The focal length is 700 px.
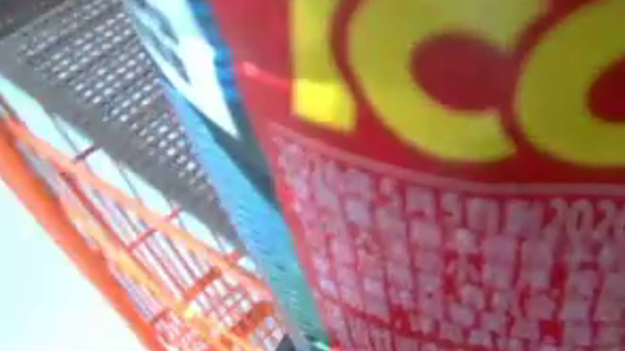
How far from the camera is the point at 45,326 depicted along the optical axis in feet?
4.568

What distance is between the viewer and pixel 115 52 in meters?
0.613

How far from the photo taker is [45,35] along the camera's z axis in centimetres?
62.7

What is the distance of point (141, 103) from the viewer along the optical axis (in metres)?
0.576

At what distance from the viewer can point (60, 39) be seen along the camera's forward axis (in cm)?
62.4
